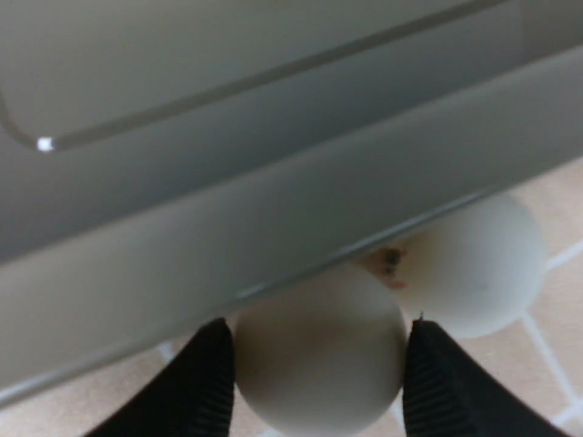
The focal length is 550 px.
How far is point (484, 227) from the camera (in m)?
0.14
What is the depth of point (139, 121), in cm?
16.1
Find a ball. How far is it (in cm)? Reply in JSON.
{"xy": [320, 335], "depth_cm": 10.8}
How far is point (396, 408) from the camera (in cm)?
10.7
